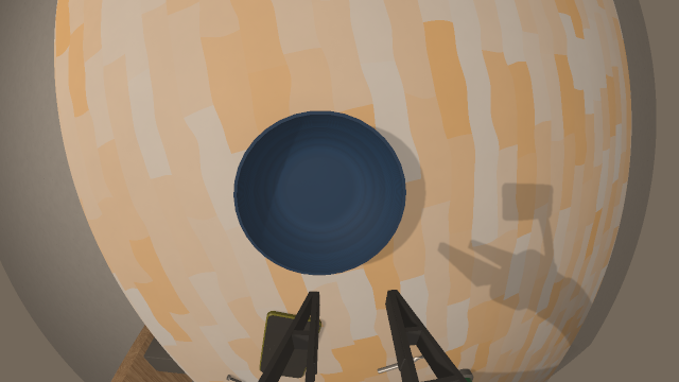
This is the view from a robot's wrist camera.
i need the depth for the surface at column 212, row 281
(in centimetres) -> 27.6 cm
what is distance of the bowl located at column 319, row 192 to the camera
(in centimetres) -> 25.2 cm
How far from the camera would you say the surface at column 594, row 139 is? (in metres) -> 0.276 m
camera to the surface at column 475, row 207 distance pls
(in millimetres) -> 281 mm
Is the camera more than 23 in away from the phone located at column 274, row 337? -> No
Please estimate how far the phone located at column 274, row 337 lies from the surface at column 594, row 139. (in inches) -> 24.1 in
